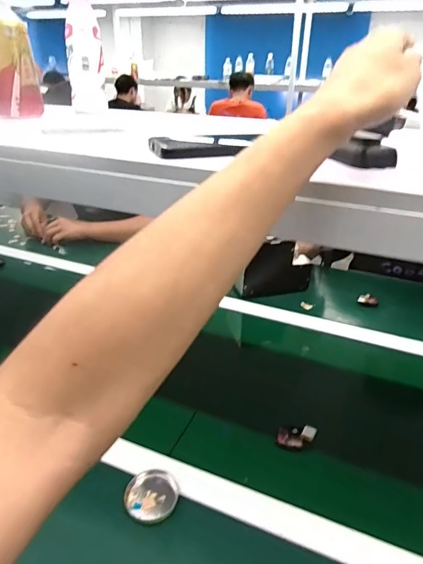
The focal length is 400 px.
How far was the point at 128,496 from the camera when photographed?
516 millimetres

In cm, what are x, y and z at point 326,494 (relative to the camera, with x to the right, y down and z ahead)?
(16.4, 29.9, 57.3)

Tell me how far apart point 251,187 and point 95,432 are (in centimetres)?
15.3

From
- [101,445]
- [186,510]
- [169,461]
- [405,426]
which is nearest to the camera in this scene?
[101,445]

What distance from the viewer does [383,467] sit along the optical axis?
3.568 ft

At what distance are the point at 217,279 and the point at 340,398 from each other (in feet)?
3.38

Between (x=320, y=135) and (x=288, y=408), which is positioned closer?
(x=320, y=135)

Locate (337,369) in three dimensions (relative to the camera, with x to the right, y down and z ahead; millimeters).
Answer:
(356, 248, 1128)

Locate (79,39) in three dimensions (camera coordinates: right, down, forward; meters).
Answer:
(-0.231, -0.425, 0.680)

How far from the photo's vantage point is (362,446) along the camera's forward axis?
1.12m

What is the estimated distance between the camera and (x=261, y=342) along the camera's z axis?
108.5cm

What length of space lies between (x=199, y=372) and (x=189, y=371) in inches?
1.13

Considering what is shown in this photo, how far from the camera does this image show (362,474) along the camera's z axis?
0.57m

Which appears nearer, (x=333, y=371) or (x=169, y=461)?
(x=169, y=461)

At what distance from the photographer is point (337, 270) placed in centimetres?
110.3

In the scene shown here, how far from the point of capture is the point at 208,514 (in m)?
0.51

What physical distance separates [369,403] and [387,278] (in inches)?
14.16

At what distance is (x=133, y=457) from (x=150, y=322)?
41.8 cm

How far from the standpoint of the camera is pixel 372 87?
246 mm

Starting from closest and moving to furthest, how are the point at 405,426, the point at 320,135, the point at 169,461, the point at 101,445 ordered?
the point at 101,445 → the point at 320,135 → the point at 169,461 → the point at 405,426

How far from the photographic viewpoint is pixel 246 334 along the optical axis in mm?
1058

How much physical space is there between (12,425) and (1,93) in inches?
24.49
